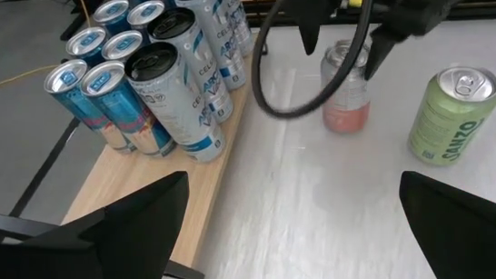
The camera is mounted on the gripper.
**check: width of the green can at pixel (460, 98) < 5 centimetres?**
no

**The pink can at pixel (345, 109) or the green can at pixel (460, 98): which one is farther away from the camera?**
the pink can

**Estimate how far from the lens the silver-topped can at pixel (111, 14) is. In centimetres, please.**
39.5 centimetres

